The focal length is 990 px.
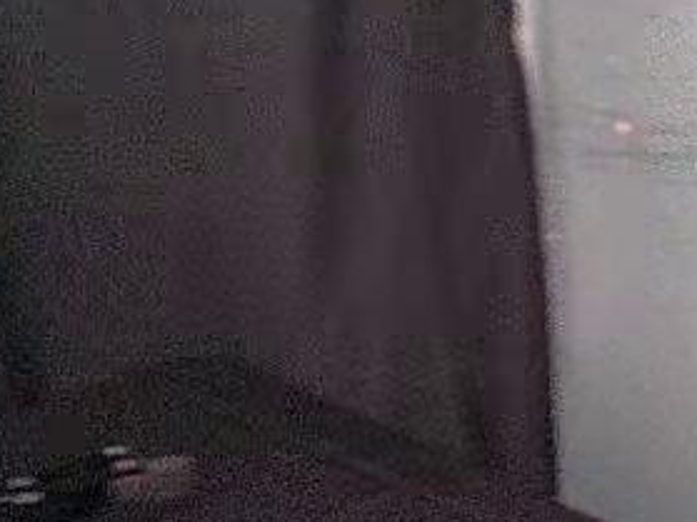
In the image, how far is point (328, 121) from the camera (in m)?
0.886

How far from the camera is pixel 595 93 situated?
0.862 m

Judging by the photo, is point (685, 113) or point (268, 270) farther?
point (268, 270)

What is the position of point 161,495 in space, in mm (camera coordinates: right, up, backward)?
(-84, -107, -457)

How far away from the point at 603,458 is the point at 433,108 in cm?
38.7

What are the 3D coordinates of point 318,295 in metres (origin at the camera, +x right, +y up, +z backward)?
(-0.026, -0.033, -0.933)

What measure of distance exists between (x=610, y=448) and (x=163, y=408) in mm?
435

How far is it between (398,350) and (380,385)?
0.040 metres

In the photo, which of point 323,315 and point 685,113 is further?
point 323,315

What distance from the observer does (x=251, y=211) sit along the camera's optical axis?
894 mm

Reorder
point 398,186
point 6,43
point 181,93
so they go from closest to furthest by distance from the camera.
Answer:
point 6,43 → point 181,93 → point 398,186

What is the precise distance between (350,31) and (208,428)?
36.0 cm

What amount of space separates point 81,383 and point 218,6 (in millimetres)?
337

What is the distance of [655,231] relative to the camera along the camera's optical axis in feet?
2.770

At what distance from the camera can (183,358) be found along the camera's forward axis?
89.9 cm

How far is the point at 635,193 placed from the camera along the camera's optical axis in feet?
2.795

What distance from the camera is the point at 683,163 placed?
0.805 m

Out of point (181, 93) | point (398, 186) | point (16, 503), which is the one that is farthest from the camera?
point (398, 186)

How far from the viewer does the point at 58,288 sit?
2.763 feet

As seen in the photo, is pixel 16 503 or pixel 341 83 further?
pixel 341 83

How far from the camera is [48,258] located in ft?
2.728

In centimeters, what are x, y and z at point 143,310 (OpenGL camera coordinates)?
(-17.4, -4.4, -88.1)

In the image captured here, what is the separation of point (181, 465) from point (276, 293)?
1.554 ft
